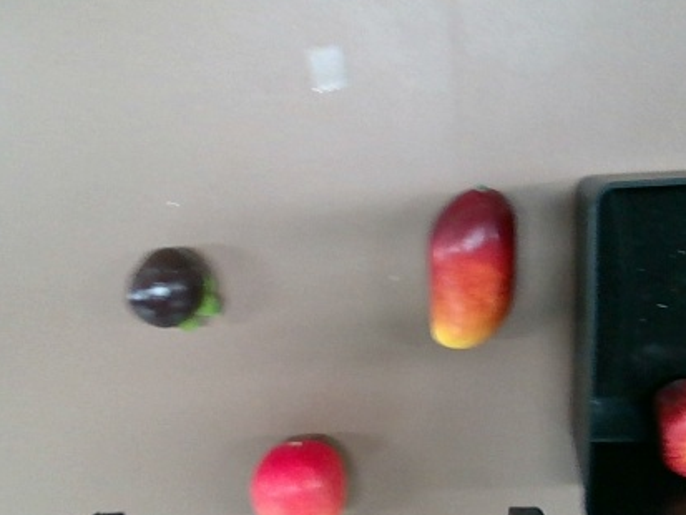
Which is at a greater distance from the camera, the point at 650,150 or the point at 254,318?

the point at 254,318

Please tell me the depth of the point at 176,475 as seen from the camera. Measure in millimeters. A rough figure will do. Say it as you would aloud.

five hundred eighty-seven millimetres

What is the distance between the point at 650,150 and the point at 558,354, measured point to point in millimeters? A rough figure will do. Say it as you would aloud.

one hundred seventy millimetres

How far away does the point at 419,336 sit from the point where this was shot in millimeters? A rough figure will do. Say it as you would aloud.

five hundred twenty millimetres

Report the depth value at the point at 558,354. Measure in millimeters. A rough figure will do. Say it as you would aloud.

five hundred nine millimetres

